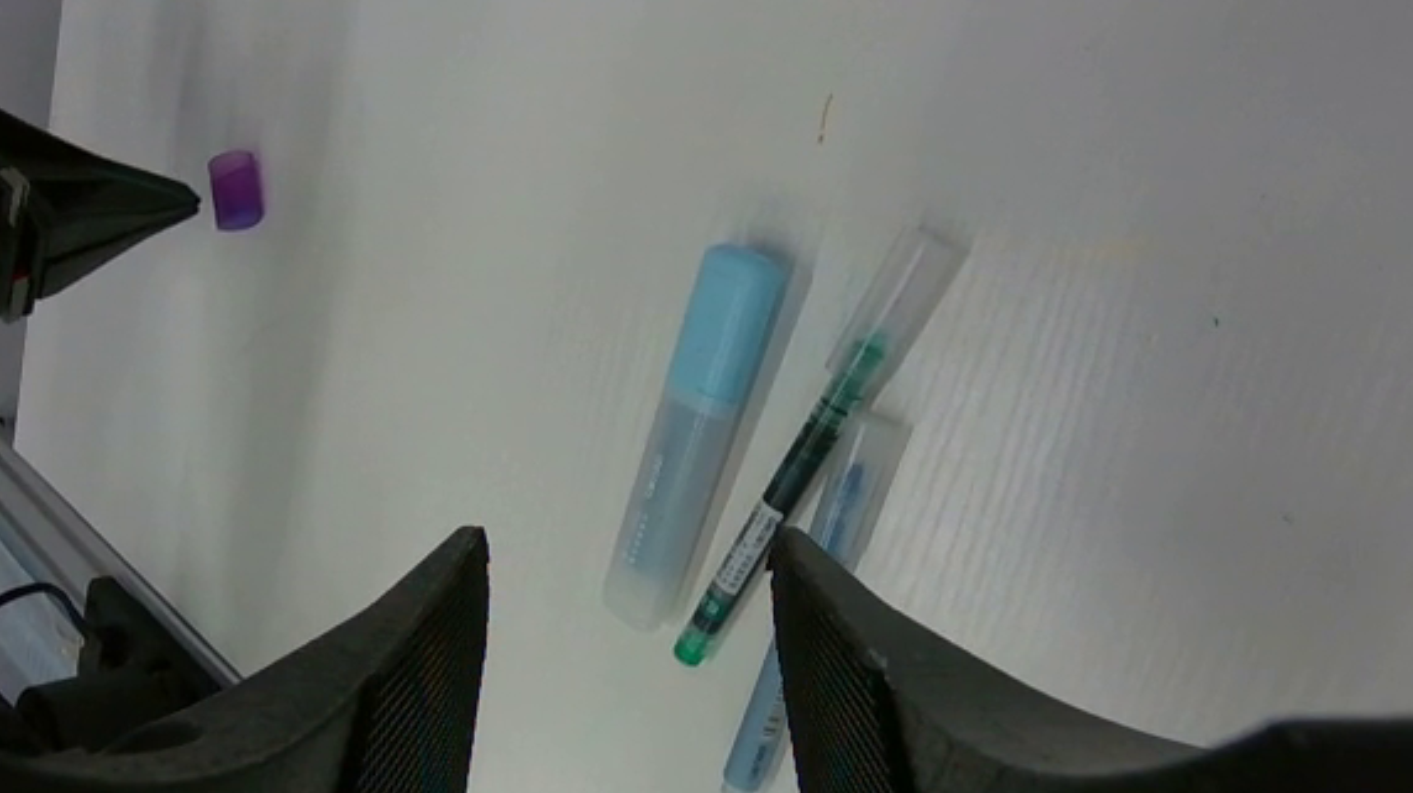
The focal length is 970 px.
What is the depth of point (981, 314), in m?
0.24
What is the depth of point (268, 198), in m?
0.43
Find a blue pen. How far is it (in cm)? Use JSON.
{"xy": [851, 500], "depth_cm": 25.6}
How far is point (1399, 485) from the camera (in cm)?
18.8
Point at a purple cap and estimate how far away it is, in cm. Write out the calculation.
Location: (235, 171)
Endpoints: (231, 151), (242, 229)
Apparent span = √((242 - 231)² + (229 - 151)²) = 79 px
True span ≈ 3.5 cm
Depth = focal length · true span / apparent span = 970 · 3.5 / 79 = 43.0 cm
